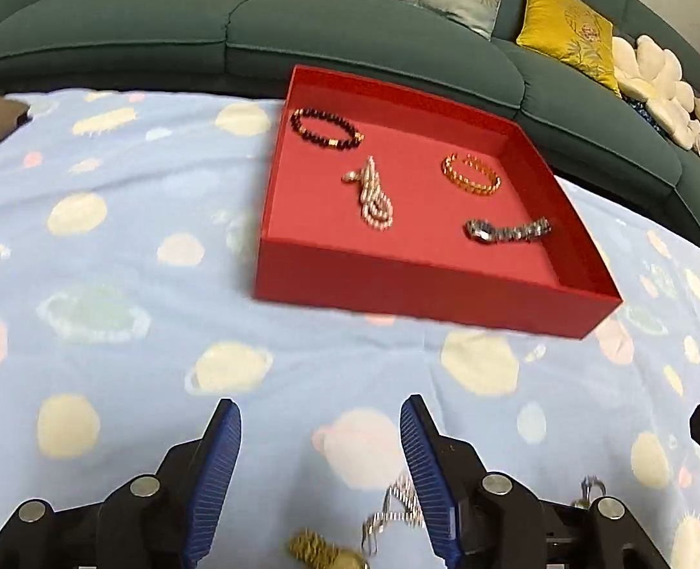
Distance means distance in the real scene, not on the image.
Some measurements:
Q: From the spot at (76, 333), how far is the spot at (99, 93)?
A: ~30.8 centimeters.
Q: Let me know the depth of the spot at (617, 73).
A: ~106.3 centimeters.
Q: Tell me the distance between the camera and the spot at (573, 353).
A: ~25.4 centimeters.
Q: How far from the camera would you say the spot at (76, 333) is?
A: ~17.5 centimeters.
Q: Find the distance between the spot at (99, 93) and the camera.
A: ~33.4 centimeters.
